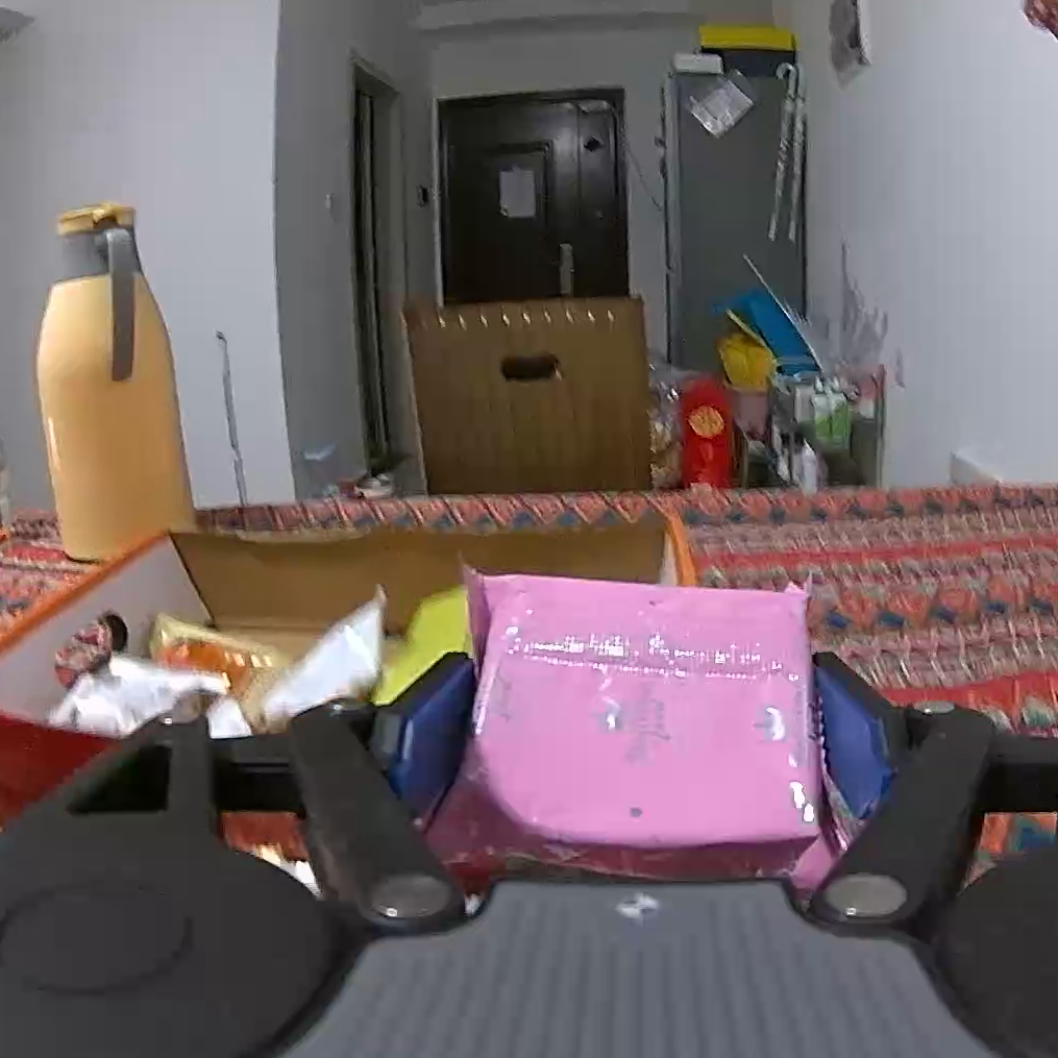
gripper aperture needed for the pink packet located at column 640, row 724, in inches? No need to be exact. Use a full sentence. From the image, the width of the pink packet located at column 640, row 724 is estimated at 2 in.
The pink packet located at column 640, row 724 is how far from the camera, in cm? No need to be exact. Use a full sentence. The pink packet located at column 640, row 724 lies at roughly 12 cm from the camera.
